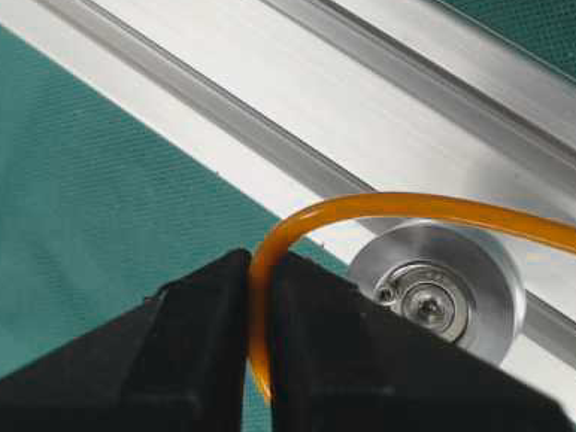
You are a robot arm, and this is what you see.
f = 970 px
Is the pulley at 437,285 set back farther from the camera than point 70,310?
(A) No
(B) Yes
A
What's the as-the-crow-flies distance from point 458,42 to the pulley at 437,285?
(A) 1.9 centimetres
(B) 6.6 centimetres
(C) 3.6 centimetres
B
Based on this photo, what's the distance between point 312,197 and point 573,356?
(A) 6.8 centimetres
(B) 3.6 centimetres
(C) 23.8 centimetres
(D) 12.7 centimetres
A
